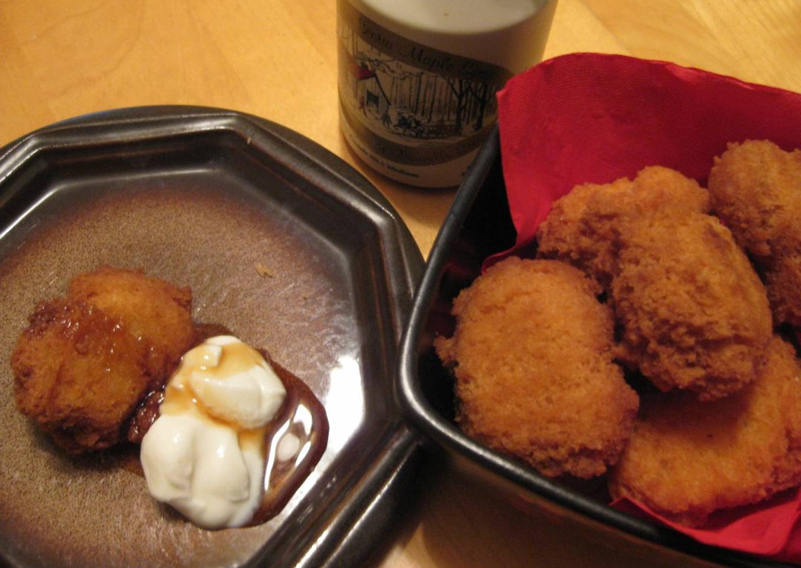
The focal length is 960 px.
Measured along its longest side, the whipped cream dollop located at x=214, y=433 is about 6cm.
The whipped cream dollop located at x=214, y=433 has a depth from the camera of 30cm.
